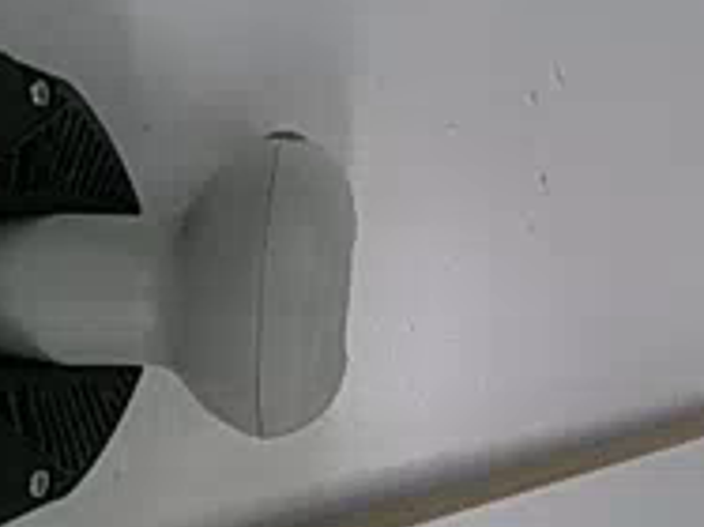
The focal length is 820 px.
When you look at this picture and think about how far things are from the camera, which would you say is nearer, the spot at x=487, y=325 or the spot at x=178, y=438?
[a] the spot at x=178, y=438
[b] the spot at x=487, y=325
a
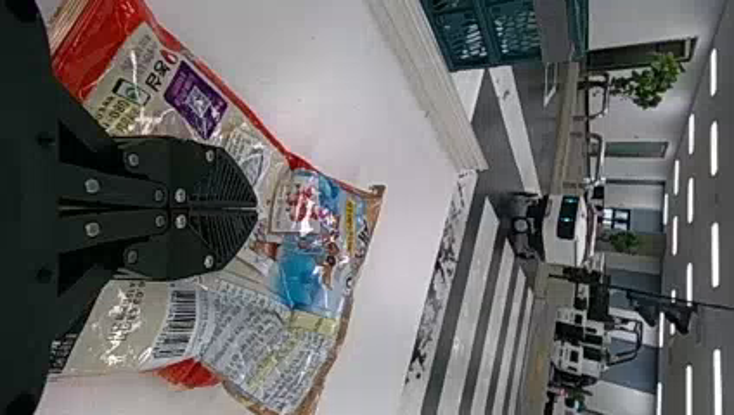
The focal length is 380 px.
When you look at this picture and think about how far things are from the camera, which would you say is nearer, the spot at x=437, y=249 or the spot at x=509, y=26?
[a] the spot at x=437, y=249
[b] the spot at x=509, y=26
b
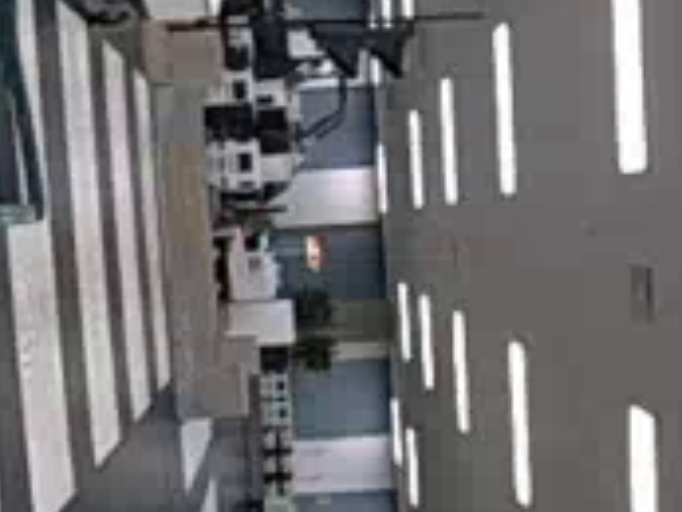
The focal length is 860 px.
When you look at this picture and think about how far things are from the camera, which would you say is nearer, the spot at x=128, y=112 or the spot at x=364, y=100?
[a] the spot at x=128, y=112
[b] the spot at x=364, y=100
a
